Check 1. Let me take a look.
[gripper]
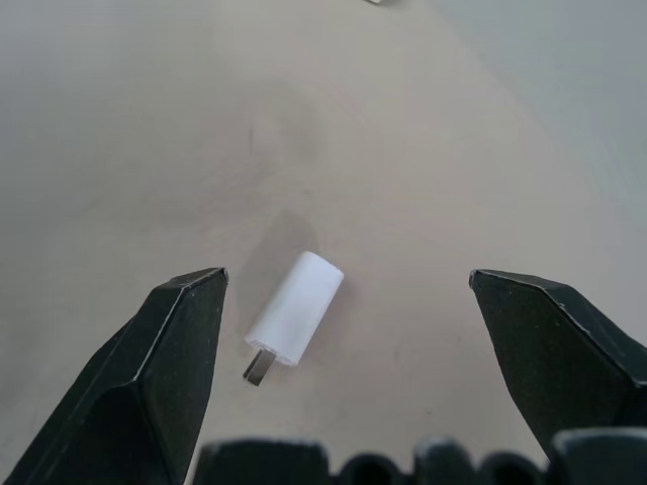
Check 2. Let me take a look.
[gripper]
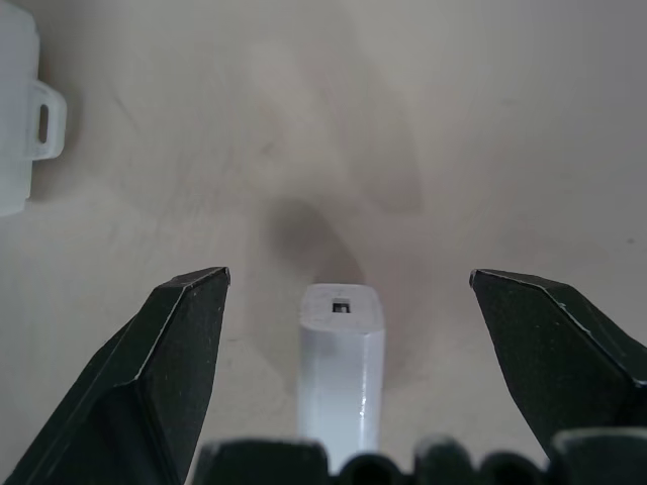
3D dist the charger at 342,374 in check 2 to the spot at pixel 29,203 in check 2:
11.2 cm
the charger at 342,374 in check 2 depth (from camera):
9.7 cm
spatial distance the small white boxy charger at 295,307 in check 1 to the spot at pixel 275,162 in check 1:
8.4 cm
